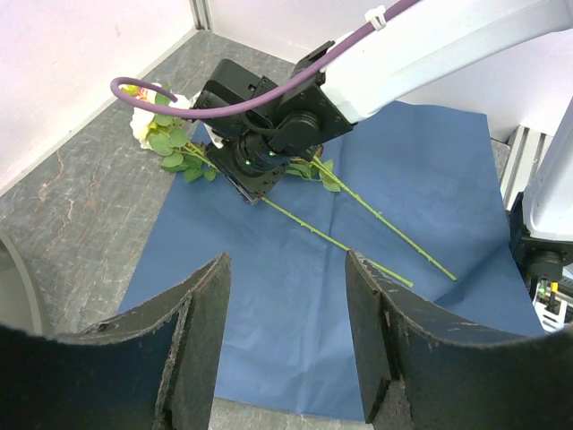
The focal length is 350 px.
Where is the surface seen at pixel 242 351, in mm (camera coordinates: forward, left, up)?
(452, 64, -175)

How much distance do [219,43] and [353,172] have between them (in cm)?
44.7

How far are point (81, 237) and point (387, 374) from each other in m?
0.564

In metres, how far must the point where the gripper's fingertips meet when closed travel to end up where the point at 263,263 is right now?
0.370

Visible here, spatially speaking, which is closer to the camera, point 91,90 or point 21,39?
point 21,39

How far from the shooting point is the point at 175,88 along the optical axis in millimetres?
702

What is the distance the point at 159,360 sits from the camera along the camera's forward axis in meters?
0.071

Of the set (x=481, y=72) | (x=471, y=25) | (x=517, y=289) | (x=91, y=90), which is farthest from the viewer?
(x=91, y=90)

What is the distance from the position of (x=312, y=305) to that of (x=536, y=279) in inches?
11.62

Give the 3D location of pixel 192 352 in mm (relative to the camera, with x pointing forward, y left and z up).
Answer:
(94, 26, -37)

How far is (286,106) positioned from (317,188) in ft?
0.875

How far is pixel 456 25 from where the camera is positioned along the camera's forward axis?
232 millimetres

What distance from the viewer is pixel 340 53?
0.291 metres

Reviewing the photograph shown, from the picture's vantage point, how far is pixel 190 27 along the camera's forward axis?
0.815 meters

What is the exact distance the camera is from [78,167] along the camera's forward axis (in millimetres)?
598

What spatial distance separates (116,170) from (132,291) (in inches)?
8.86

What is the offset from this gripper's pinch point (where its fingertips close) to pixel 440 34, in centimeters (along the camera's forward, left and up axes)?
(9.0, -10.5, 14.4)

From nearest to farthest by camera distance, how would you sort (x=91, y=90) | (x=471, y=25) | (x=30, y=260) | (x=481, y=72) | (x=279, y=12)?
(x=471, y=25), (x=30, y=260), (x=481, y=72), (x=91, y=90), (x=279, y=12)

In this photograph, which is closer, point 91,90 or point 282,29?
point 91,90

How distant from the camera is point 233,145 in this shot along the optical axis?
16.96 inches

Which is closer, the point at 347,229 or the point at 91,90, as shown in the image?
the point at 347,229

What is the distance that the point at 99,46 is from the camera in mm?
639

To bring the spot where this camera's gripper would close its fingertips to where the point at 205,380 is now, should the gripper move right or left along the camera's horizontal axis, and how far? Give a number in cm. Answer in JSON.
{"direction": "left", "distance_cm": 2.5}

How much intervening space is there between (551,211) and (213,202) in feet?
1.459

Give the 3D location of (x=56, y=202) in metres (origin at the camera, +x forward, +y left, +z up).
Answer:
(0.562, 0.380, 0.021)

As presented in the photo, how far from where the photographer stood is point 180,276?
503mm

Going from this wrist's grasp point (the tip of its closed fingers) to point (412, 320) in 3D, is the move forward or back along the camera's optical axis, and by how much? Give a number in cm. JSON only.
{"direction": "back", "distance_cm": 7.1}
